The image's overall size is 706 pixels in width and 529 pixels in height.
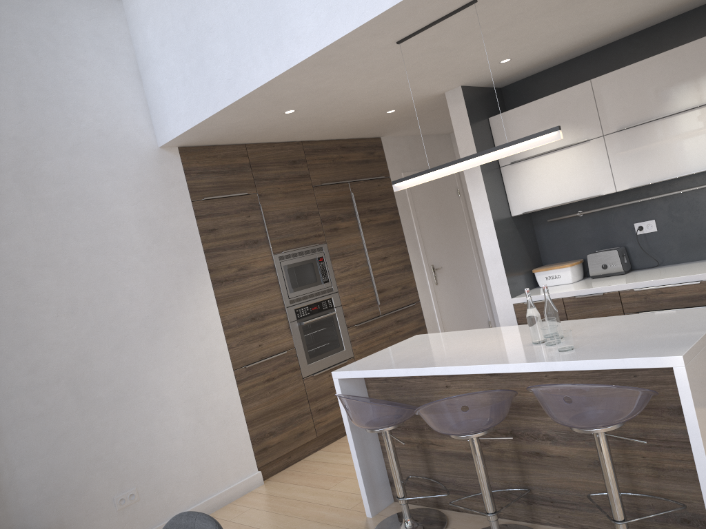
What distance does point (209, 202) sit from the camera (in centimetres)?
446

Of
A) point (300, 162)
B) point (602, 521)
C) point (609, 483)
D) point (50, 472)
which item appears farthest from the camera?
point (300, 162)

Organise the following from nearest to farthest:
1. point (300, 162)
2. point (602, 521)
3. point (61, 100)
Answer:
point (602, 521) → point (61, 100) → point (300, 162)

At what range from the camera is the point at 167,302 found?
4.11 m

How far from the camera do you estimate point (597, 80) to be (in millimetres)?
4185

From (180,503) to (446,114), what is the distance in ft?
12.8

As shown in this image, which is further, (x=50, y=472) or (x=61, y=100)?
(x=61, y=100)

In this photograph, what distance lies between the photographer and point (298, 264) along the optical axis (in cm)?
850

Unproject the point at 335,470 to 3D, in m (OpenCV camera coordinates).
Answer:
(-0.12, 1.46, 4.32)

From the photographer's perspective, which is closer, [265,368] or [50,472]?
[50,472]

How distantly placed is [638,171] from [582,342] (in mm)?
1936

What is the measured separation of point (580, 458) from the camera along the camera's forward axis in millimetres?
2713

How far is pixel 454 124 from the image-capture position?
15.4 ft

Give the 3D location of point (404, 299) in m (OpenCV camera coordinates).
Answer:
(0.49, 0.33, 5.83)

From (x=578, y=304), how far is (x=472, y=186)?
117cm

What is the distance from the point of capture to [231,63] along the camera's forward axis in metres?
3.55

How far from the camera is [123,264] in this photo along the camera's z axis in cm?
394

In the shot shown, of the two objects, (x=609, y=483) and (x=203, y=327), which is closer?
(x=609, y=483)

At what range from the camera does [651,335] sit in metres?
2.54

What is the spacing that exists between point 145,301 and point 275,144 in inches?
68.3

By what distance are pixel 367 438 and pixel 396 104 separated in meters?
2.53

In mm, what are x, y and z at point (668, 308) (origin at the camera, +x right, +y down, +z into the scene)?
(1998, 277, 3873)

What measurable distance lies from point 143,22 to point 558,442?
3617mm
